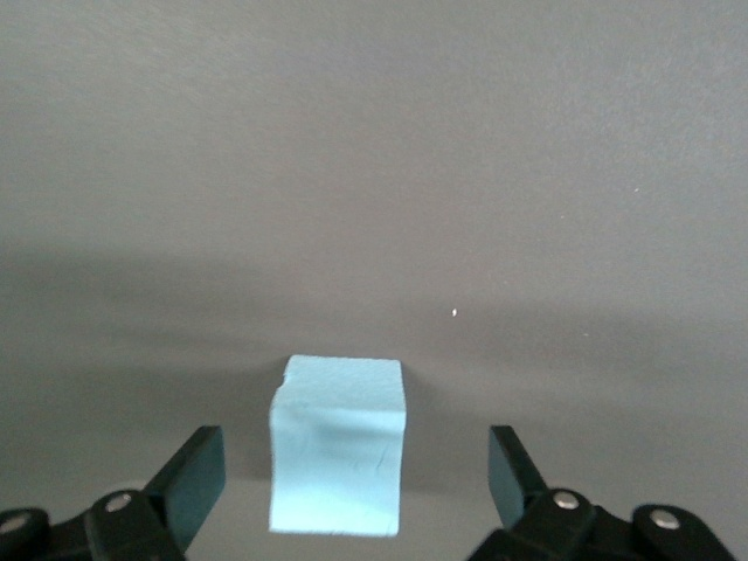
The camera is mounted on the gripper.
Operator: For my lab report, what is the width of the blue block at (339, 408)? In mm, please. Return JSON.
Robot: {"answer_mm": 55}
Operator: What does the blue block at (339, 408) measure lengthwise? In mm, please. Return JSON.
Robot: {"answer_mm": 82}
